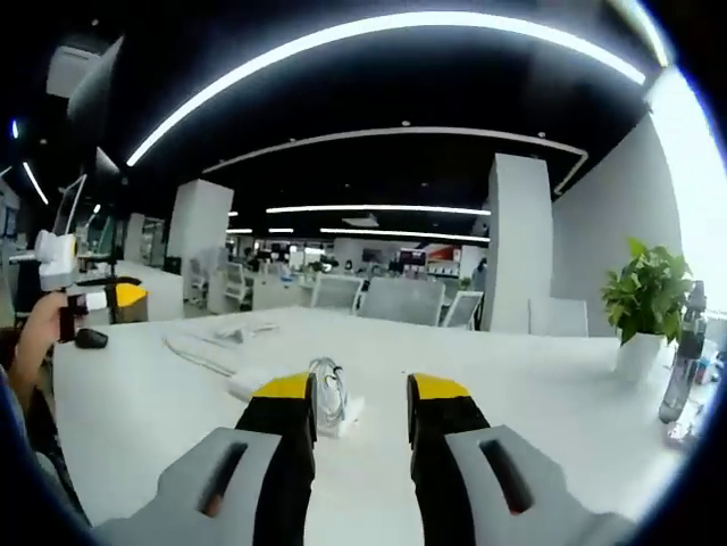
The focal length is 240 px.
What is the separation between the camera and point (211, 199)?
4170 millimetres

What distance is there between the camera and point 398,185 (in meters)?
4.056

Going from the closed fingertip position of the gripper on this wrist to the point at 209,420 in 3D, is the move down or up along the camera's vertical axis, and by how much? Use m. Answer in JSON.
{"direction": "down", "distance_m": 0.142}

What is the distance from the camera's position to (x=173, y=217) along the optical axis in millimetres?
3939

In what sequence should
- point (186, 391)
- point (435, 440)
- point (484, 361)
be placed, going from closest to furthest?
point (435, 440), point (186, 391), point (484, 361)

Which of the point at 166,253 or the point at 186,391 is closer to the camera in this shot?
the point at 186,391

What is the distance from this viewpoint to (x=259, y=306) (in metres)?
2.967

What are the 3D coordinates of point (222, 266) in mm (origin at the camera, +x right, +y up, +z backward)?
(-2322, 72, -3517)

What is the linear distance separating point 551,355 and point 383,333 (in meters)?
0.614

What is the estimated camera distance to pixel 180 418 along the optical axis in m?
0.202

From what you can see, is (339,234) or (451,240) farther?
(339,234)

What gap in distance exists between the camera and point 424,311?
1.180 metres

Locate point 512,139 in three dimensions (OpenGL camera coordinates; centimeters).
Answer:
(172.2, 150.4, -204.6)

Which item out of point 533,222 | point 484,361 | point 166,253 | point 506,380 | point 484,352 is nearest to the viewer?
point 506,380

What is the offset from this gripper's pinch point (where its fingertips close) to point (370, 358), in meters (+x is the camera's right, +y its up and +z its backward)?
(0.011, -0.165, -0.448)

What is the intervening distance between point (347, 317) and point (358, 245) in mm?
3682

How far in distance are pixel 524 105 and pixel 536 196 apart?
3.624ft

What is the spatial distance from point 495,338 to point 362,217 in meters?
3.936

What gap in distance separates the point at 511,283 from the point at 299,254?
3760mm

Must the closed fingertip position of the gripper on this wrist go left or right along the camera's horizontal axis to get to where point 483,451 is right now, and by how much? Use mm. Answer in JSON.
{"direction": "right", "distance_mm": 26}

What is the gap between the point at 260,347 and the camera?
551 mm

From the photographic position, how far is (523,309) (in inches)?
87.44

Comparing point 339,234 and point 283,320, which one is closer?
point 283,320

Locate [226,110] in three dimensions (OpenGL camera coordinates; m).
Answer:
(-1.696, 2.005, -2.161)

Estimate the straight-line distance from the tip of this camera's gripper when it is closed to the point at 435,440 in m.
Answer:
0.068

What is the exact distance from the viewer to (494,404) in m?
0.333

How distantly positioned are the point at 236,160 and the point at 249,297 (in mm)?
2325
